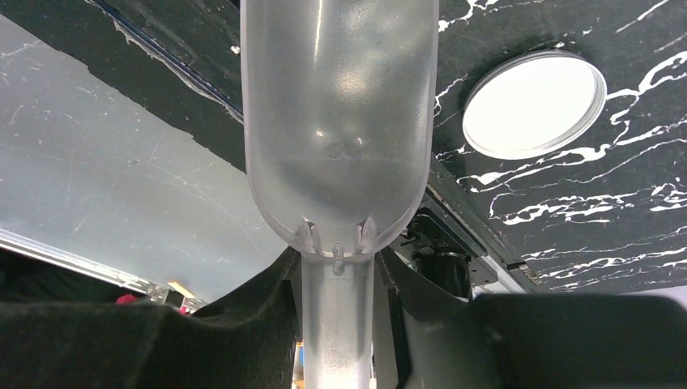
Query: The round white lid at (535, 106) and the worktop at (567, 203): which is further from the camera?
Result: The more distant is the worktop.
